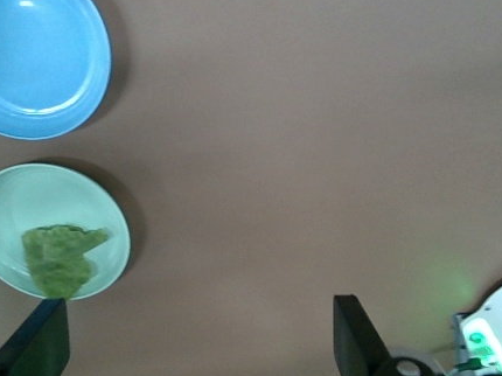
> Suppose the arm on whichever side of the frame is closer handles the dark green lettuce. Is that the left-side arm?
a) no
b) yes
b
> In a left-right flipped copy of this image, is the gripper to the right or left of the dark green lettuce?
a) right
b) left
b
